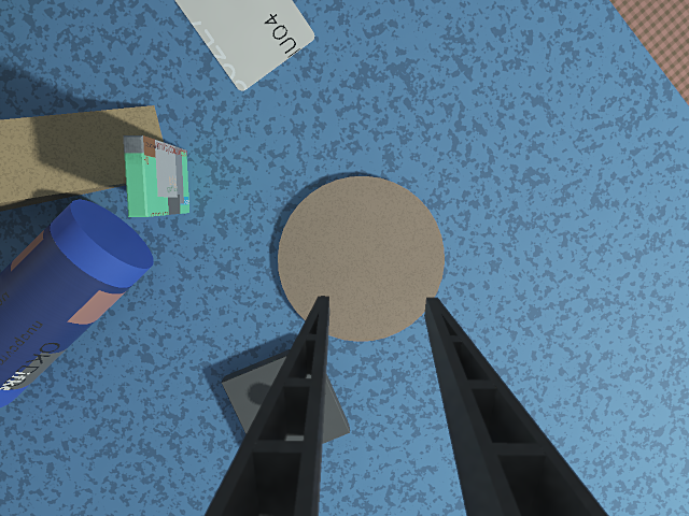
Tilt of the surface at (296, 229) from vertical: 90 degrees
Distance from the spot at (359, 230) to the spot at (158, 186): 113 millimetres
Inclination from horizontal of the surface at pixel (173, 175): 90 degrees
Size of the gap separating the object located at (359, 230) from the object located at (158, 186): 56 millimetres
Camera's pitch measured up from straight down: 8 degrees
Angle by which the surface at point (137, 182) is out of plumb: 90 degrees
